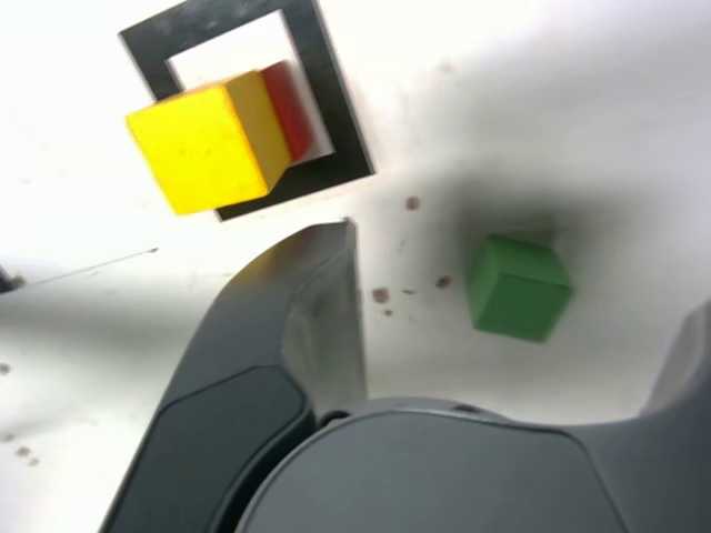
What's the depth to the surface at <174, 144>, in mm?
151 mm
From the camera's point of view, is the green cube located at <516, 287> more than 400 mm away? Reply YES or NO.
NO
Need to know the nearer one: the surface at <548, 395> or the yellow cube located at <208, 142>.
the yellow cube located at <208, 142>
